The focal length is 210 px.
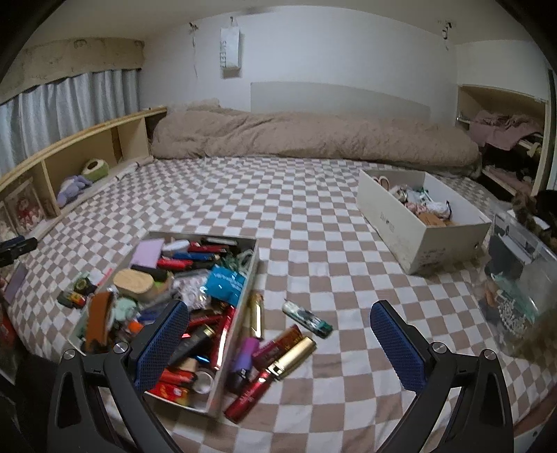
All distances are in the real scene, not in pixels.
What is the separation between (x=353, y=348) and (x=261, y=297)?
0.166 m

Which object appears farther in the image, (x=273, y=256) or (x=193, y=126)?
(x=193, y=126)

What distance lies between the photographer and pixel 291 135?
0.982 meters

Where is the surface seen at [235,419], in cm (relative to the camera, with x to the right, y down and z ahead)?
(-5.2, 20.6, 17.9)

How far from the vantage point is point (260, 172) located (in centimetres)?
82.2

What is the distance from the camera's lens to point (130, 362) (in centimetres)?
5.5

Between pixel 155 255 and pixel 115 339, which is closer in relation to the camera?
pixel 115 339

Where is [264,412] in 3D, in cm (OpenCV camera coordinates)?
(-1.9, 20.3, 19.3)

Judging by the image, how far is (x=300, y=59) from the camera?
0.941m

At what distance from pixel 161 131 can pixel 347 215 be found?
113.1 centimetres

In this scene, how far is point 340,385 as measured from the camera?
21.9cm

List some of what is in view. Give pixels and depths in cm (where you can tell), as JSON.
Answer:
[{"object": "gold lipstick", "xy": [292, 354], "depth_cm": 25.7}, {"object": "purple lighter", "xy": [245, 355], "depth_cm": 25.2}, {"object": "box", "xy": [240, 321]}, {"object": "gold tube", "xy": [257, 314], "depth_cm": 31.3}, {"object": "green lighter", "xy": [306, 319], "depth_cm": 30.3}, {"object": "dark red tube", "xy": [249, 394], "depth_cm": 20.7}]

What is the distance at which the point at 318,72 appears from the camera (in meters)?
0.984

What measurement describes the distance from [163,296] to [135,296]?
5.3 centimetres

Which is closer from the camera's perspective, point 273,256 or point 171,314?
point 171,314

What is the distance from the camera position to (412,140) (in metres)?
0.845

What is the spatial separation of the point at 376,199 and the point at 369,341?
34.0cm

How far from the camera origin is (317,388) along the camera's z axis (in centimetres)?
21.9
